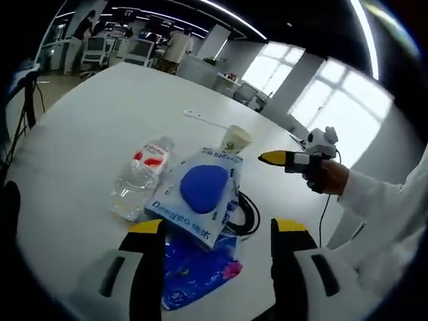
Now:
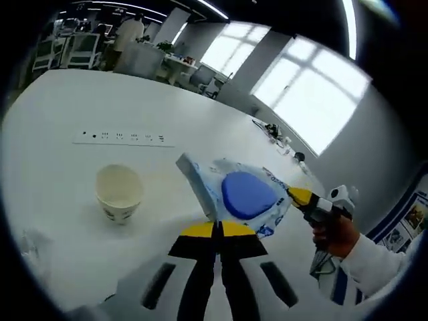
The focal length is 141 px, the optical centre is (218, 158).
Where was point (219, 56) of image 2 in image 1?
[260, 75]
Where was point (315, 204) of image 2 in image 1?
moved
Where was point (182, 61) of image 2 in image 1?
[226, 77]
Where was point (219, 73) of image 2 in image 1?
[260, 92]
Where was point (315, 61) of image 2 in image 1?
[345, 84]
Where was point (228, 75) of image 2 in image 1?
[268, 94]
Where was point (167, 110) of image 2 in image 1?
[235, 114]
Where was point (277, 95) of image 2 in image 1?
[311, 116]
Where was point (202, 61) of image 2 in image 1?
[243, 78]
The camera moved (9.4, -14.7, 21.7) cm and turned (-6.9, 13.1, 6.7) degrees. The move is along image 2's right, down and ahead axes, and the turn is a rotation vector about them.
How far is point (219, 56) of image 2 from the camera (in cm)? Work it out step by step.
In image 1: (260, 75)
Lens distortion: too large to triangulate
Depth ~ 312.1 cm
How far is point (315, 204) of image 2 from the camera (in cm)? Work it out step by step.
In image 1: it moved, so can't triangulate
Depth ~ 20.5 cm
